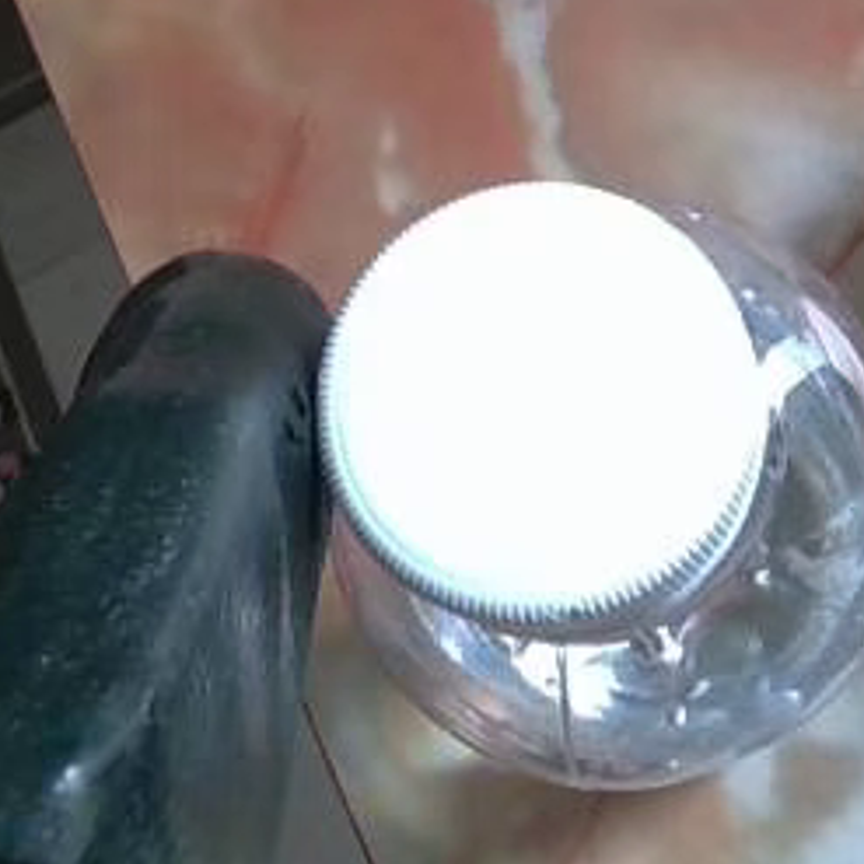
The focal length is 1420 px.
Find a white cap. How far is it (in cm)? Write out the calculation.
Position in the image: (540, 386)
Endpoints: (470, 196), (611, 617)
Size in the image = sqrt((611 - 470)^2 + (617 - 196)^2) = 444 px
Actual size: about 2.8 cm
Depth = focal length * actual size / size in the image = 1420 * 2.8 / 444 = 9.0 cm
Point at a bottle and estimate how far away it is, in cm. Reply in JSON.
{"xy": [610, 428], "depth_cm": 8.6}
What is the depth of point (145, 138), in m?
0.258
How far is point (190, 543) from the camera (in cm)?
6.7
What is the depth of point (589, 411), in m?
0.086
